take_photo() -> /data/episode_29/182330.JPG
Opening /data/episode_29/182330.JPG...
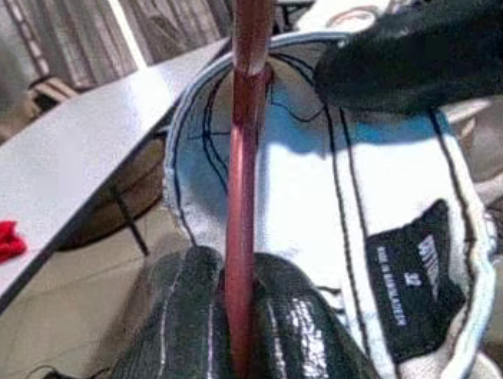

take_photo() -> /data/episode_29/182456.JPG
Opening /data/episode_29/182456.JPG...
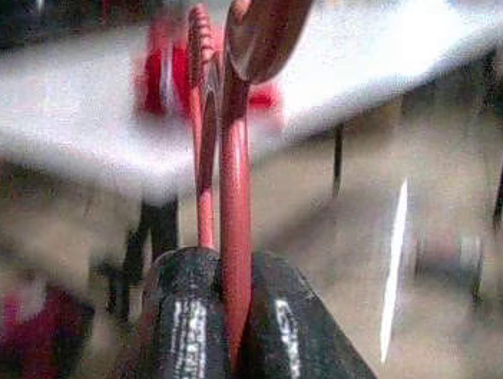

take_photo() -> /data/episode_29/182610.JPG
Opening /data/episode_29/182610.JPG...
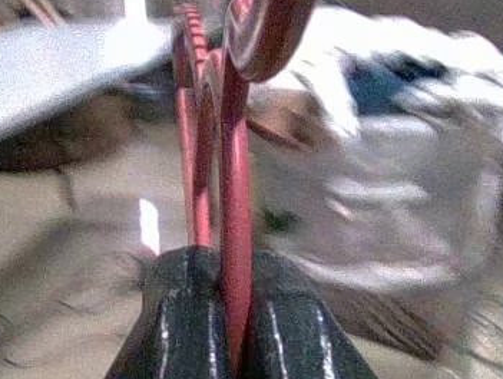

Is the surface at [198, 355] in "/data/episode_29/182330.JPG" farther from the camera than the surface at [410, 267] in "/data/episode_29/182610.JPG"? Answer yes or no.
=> no
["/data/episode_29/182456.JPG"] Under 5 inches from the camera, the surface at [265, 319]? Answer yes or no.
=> yes
